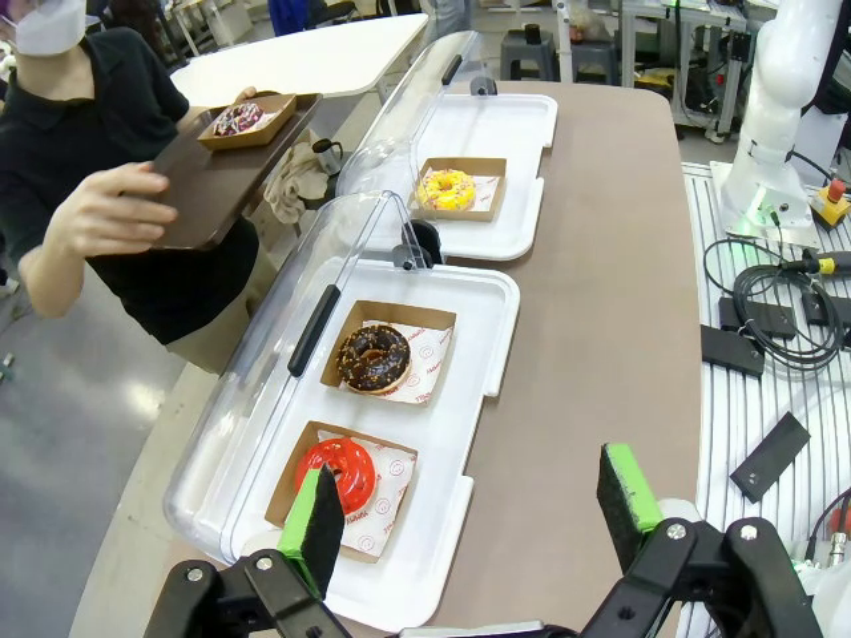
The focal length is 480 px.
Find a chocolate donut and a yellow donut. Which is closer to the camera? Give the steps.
Chocolate donut: pixel (374, 358), depth ≈ 58.7 cm
Yellow donut: pixel (447, 189), depth ≈ 74.5 cm
Depths: 58.7 < 74.5
Closer: chocolate donut
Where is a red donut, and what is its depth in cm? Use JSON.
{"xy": [350, 461], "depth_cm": 50.5}
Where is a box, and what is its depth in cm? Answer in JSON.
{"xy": [270, 103], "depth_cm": 69.8}
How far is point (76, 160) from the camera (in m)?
0.52
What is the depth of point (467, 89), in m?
0.96
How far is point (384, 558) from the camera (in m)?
0.46
